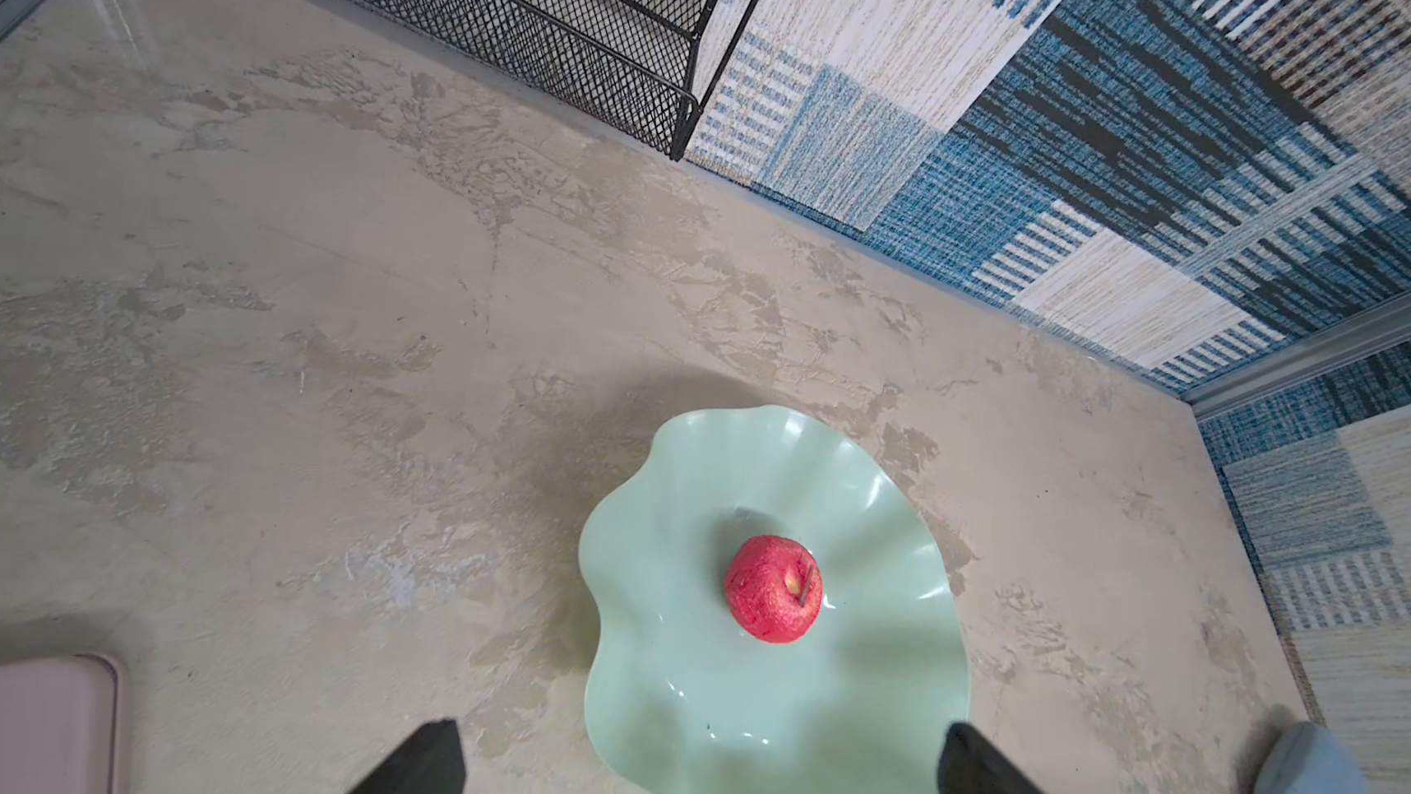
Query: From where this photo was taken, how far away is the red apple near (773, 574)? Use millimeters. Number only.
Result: 300
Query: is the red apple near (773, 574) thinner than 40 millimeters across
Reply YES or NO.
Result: NO
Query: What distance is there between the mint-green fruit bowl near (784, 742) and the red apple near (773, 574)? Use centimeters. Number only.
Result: 9.3
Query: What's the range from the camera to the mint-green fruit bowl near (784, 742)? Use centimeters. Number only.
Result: 31.2
